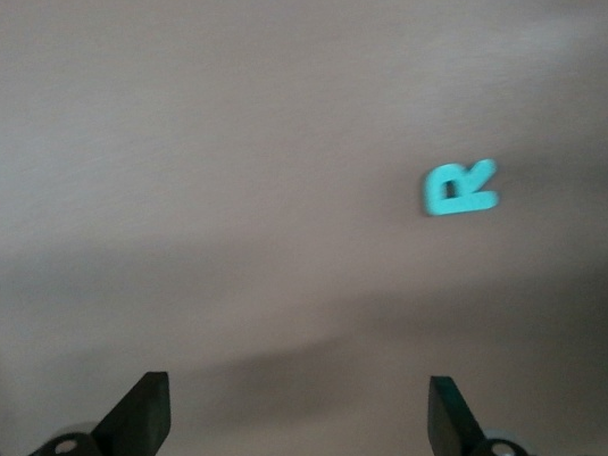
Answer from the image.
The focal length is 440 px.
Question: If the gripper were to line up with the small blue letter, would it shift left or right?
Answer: I'm going with right.

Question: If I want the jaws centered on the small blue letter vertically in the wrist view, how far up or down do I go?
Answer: Jog 8.1 cm up.

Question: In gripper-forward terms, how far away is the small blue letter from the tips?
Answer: 6.7 cm more.

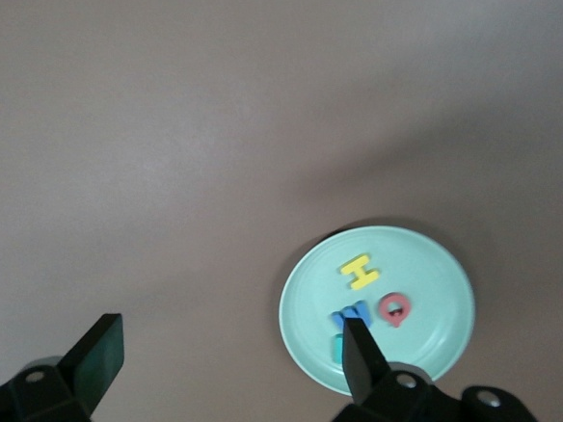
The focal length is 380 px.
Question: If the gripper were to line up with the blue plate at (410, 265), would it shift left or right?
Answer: I'm going with right.

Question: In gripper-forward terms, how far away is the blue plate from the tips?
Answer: 23.5 cm more.

